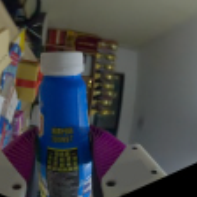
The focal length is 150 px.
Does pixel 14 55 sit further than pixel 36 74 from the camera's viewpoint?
No

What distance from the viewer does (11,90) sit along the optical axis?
628 mm

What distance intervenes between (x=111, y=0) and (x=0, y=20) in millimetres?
1934

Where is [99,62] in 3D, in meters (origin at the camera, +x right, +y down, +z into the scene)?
(0.030, -0.797, 3.381)

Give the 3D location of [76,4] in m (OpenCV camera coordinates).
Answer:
(-0.290, -1.436, 2.034)

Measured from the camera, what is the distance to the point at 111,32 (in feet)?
9.809

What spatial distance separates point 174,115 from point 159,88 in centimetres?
72.7

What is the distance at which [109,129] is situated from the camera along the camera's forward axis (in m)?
3.851

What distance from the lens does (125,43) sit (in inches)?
136.93

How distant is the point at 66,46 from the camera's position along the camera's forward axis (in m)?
3.096

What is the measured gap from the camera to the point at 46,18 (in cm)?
231.3

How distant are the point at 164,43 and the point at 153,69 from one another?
0.619 m

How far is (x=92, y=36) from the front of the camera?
325.6 cm

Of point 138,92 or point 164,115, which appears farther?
point 138,92

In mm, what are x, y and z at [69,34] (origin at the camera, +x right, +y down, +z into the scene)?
(-604, -1386, 3086)

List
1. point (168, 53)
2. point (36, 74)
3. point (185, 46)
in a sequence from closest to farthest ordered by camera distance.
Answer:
point (36, 74) < point (185, 46) < point (168, 53)

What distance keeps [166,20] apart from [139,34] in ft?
2.592

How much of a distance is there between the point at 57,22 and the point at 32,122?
2.125 m

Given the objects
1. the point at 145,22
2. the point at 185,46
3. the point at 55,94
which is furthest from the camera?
the point at 145,22

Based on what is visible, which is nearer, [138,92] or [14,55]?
[14,55]

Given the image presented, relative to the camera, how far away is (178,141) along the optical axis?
7.245ft

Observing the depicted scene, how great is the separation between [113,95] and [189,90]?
1.954m

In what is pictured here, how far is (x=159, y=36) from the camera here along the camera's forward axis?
9.348 ft
